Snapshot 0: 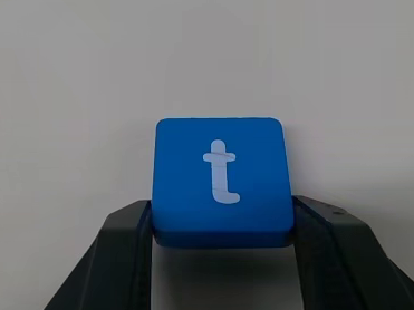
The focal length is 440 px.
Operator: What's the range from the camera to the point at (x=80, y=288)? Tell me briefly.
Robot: Roughly 6.6 centimeters.
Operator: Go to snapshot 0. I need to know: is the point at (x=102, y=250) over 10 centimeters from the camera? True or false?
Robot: false
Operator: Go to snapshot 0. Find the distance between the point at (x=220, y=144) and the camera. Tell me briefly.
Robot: The point at (x=220, y=144) sits about 10.4 centimeters away.
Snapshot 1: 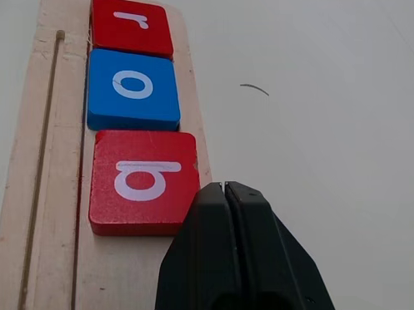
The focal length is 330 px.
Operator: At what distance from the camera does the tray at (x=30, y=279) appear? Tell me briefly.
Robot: Depth: 7.9 centimeters.
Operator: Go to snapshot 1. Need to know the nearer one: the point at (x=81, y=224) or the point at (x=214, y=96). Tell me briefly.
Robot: That's the point at (x=81, y=224).
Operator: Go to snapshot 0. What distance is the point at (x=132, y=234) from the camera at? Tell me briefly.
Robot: 7.5 centimeters or so.
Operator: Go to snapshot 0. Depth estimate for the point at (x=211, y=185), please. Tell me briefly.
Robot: Its depth is about 9.8 centimeters.
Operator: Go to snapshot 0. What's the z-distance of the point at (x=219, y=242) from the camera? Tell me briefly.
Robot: Maybe 9.4 centimeters.
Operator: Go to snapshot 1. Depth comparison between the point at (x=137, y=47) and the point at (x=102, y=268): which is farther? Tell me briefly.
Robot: The point at (x=137, y=47).
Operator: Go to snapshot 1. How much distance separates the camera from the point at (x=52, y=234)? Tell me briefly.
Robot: That's 8.0 centimeters.
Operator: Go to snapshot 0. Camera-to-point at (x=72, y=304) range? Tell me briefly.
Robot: Somewhere near 6.4 centimeters.
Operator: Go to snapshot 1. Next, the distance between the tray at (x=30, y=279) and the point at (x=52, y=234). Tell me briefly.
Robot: Just about 1.3 centimeters.
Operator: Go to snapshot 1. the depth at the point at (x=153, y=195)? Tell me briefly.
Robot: Roughly 9.5 centimeters from the viewpoint.
